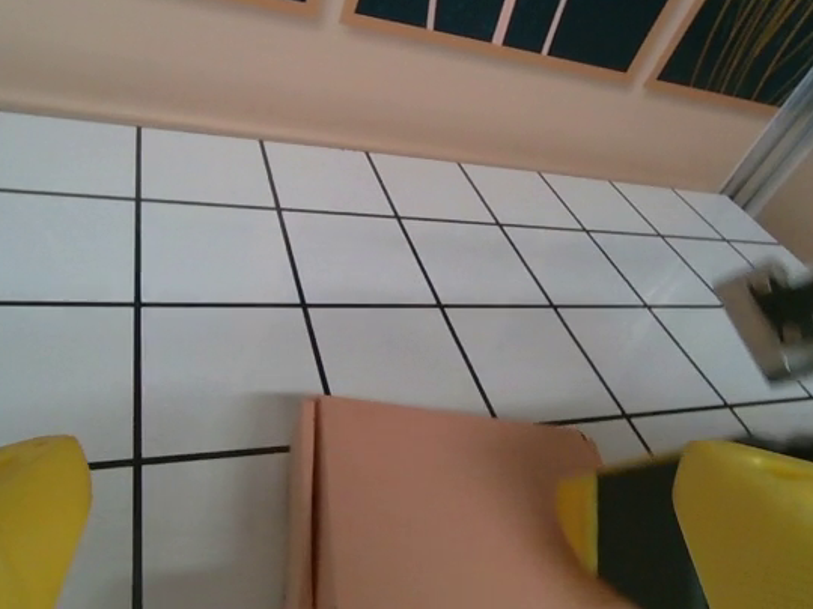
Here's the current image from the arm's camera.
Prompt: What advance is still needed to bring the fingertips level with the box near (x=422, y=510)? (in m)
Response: 0.101

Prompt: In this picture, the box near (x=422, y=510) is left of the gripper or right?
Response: right

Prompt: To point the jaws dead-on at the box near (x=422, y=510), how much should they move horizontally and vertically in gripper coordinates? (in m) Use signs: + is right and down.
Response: 0.018, 0.130

